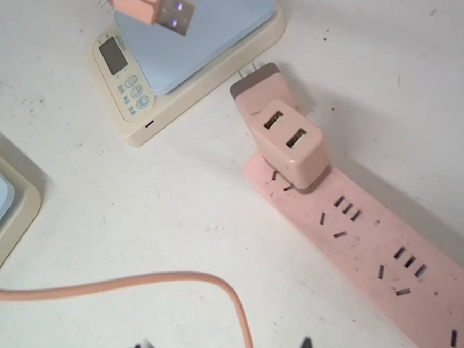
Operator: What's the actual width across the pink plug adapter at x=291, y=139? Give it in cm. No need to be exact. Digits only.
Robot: 3
